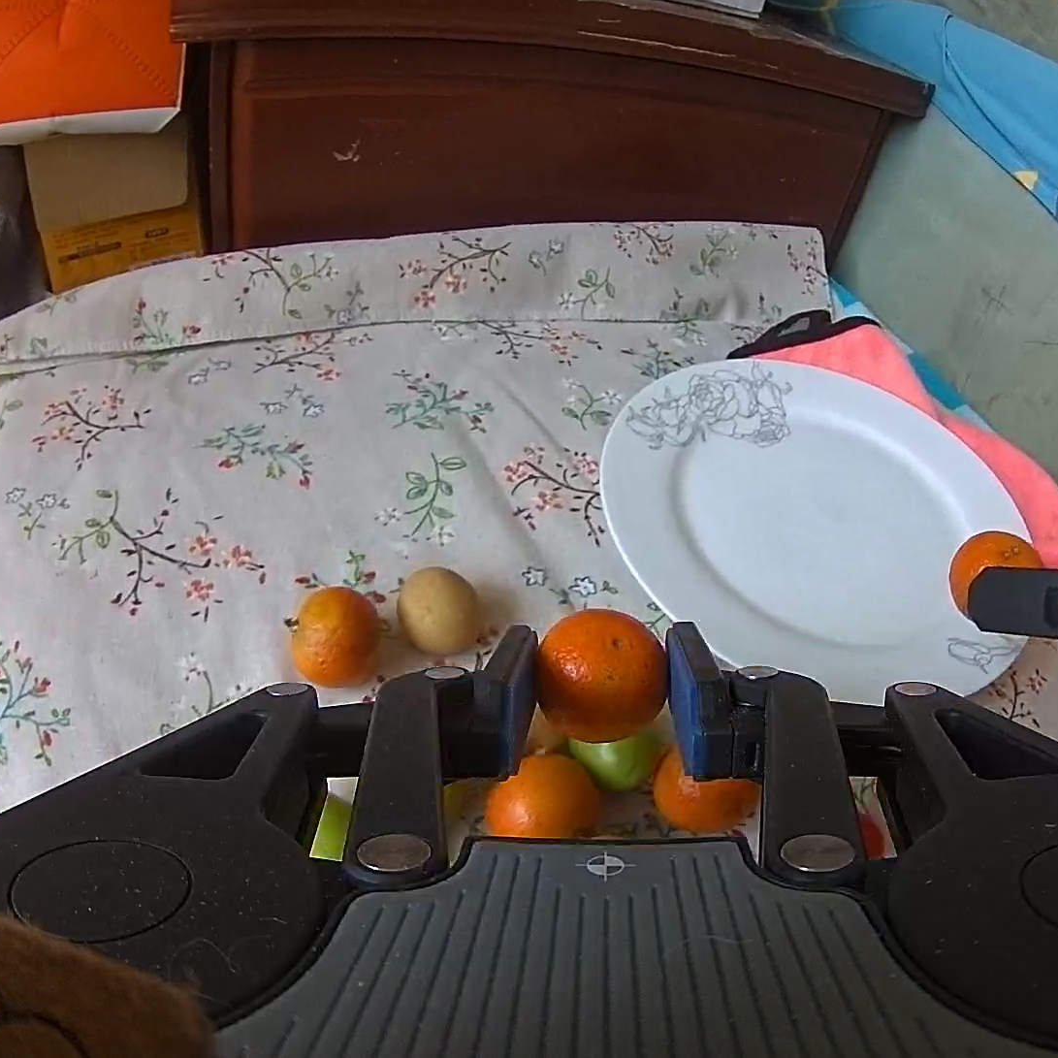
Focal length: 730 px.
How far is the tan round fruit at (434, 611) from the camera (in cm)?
22.9
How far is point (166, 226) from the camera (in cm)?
43.4
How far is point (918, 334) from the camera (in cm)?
49.9
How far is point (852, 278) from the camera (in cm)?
54.8
